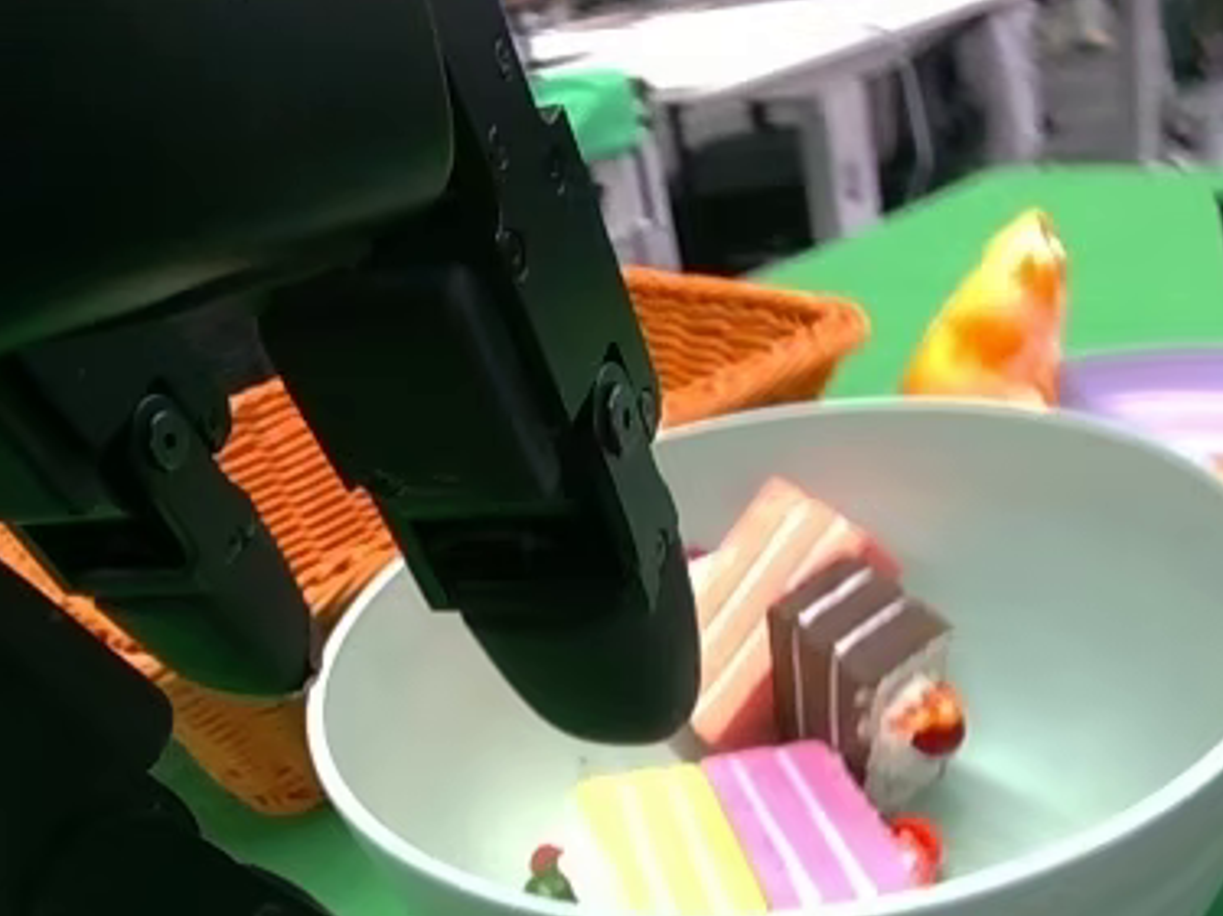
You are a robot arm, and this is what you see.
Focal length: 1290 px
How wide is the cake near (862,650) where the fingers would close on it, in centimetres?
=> 5.1 centimetres
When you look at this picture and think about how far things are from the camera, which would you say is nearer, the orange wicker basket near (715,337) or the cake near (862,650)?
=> the cake
